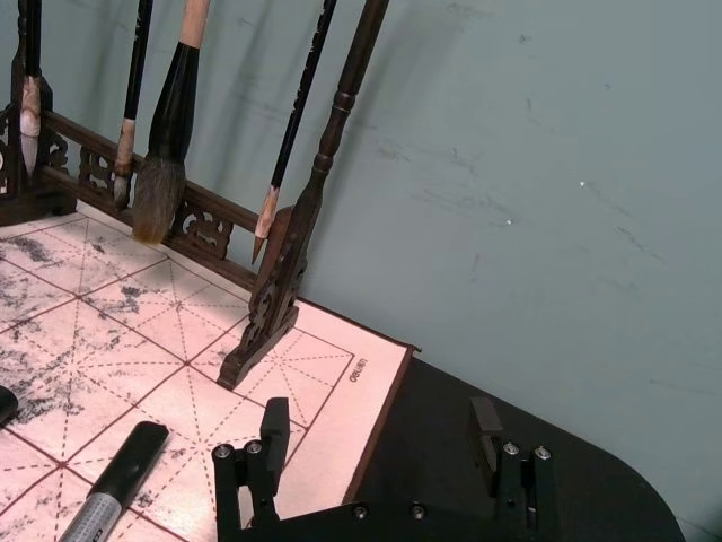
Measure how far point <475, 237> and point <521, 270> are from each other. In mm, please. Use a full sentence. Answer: The distance separating point <475, 237> and point <521, 270> is roughly 49 millimetres.
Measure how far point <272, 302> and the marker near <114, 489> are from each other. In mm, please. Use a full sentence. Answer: The distance separating point <272, 302> and the marker near <114, 489> is roughly 145 millimetres.
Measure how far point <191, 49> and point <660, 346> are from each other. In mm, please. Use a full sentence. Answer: The distance separating point <191, 49> and point <660, 346> is roughly 427 millimetres.
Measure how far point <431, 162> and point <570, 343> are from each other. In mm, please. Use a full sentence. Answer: The distance separating point <431, 162> and point <570, 343> is roughly 205 millimetres.
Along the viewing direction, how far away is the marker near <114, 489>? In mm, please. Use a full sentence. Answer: Measured from the camera, the marker near <114, 489> is 211 millimetres away.
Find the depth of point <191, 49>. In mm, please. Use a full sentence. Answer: In this image, the depth of point <191, 49> is roughly 272 millimetres.
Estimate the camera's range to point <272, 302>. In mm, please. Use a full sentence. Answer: Point <272, 302> appears at a camera distance of 316 millimetres.
